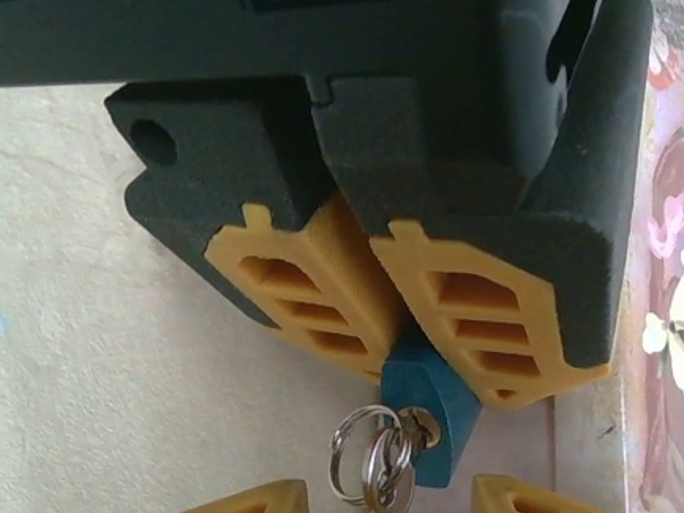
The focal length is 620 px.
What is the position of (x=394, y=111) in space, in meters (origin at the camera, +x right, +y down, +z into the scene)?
(0.004, -0.011, 0.049)

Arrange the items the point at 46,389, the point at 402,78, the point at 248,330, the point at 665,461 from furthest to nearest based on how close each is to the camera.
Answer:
the point at 248,330 > the point at 46,389 > the point at 665,461 > the point at 402,78

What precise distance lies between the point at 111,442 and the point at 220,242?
0.288ft

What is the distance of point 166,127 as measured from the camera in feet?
0.217

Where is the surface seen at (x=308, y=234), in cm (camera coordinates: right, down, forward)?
(-0.4, -0.2, 7.0)

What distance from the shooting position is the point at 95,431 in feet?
0.466

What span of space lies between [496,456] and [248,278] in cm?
7.4

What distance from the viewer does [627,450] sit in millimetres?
106

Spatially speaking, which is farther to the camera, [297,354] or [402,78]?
[297,354]

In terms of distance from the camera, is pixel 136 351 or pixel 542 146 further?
pixel 136 351

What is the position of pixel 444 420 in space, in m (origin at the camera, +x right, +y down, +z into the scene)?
(0.016, 0.026, 0.096)

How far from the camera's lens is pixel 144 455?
145 millimetres

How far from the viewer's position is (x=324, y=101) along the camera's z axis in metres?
0.051

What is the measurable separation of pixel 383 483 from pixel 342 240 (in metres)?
0.038

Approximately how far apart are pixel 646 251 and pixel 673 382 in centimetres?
2.6

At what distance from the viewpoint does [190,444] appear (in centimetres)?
15.1

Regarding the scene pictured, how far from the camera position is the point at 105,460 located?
14.1 centimetres

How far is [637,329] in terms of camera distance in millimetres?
113

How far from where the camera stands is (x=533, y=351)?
3.03 inches

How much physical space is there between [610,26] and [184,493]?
0.131m

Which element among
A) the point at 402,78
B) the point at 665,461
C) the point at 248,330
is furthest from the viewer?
the point at 248,330

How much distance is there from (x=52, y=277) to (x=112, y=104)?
0.093 m
